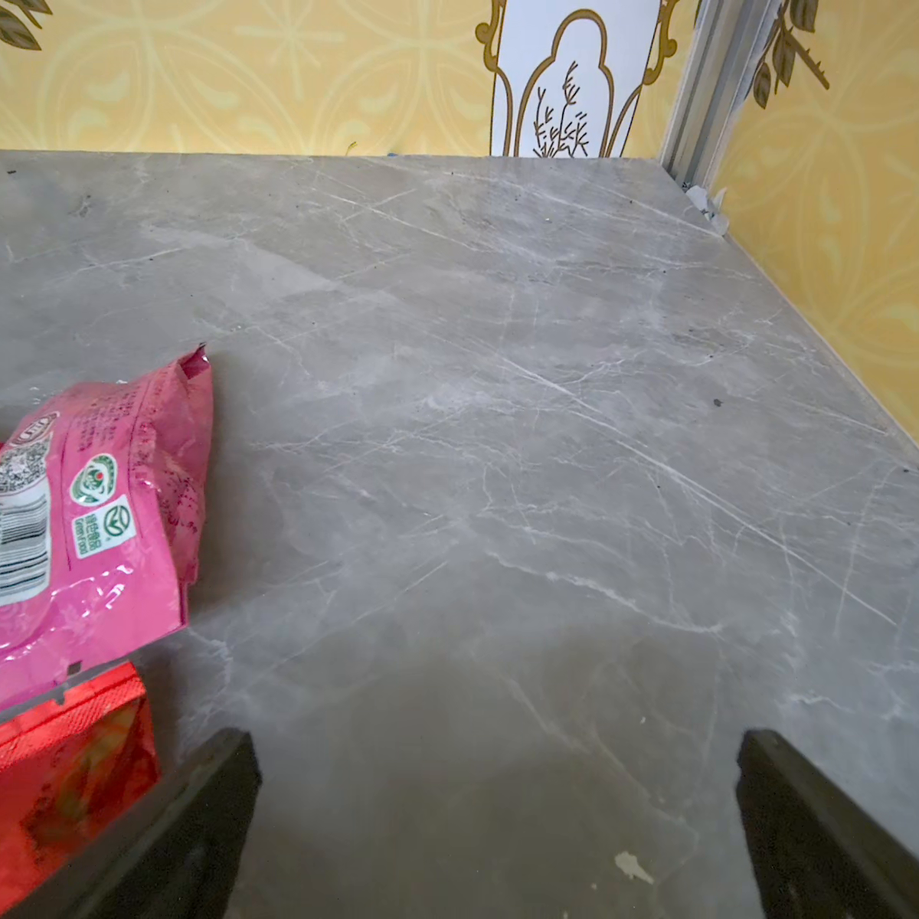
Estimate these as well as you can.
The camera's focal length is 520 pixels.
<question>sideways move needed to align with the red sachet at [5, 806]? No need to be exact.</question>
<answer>left by 0.11 m</answer>
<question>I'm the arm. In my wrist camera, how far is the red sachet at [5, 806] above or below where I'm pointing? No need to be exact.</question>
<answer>down by 0.03 m</answer>
